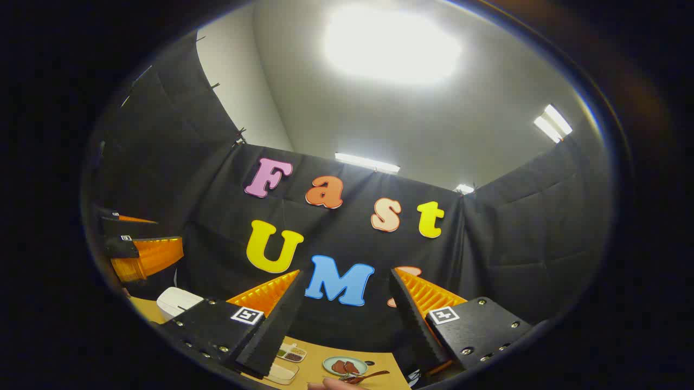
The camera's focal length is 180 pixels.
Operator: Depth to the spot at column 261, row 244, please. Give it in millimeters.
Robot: approx. 846 millimeters
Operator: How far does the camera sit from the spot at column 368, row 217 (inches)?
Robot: approx. 40.0 inches
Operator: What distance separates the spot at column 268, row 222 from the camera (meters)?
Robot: approx. 0.914 meters
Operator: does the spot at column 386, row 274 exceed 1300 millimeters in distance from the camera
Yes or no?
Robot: no
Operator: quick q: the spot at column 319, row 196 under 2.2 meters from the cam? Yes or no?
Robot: yes
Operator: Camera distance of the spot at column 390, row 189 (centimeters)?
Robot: approx. 114.9 centimeters
